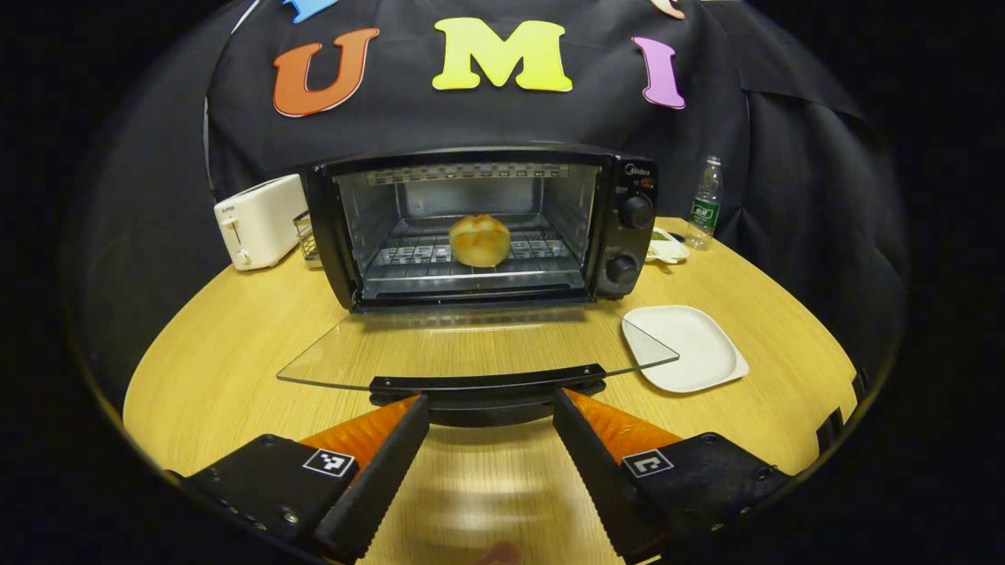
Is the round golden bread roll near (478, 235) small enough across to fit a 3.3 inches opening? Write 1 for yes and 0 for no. 1
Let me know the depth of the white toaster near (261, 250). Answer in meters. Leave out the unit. 0.367
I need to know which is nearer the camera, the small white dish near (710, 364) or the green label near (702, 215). small white dish
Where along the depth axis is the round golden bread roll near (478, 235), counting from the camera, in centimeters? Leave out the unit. 28.0
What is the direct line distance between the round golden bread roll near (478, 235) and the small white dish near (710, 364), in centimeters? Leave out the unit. 28.1
